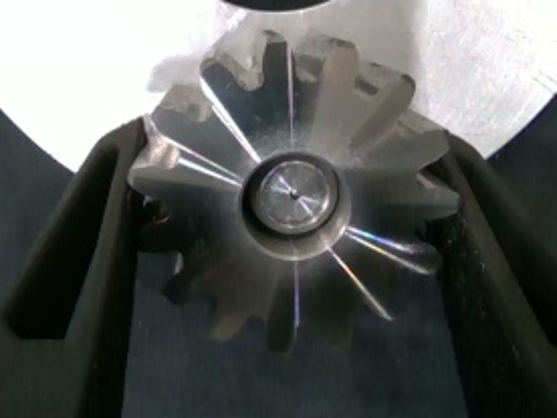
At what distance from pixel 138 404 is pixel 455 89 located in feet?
0.322

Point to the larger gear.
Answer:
(291, 217)

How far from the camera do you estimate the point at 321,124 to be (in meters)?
0.100

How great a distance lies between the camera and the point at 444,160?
11.1 cm

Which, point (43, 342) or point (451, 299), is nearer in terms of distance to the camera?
point (43, 342)

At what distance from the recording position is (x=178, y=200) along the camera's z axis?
100 mm

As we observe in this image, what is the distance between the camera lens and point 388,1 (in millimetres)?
123

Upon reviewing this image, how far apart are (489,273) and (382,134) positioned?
0.026m

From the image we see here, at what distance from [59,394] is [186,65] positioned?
0.233 ft

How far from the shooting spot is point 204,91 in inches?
4.02

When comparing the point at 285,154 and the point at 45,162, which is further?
the point at 45,162

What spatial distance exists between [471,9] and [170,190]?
0.221ft

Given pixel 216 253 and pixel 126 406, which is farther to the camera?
pixel 126 406

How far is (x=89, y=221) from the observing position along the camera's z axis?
95mm

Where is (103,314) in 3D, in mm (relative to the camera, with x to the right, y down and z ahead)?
(-22, 13, 81)

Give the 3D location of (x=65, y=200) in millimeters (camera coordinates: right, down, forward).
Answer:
(-32, -1, 95)

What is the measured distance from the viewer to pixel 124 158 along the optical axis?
10.6 cm

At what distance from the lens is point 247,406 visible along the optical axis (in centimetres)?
15.5
